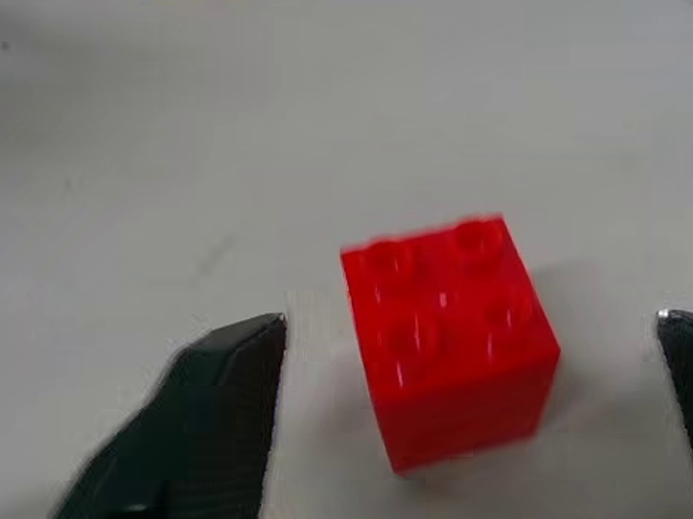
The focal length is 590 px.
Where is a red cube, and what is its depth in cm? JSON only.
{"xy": [460, 349], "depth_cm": 9.9}
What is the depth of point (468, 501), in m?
0.114
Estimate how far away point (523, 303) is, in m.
0.102
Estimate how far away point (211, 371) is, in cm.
7.3
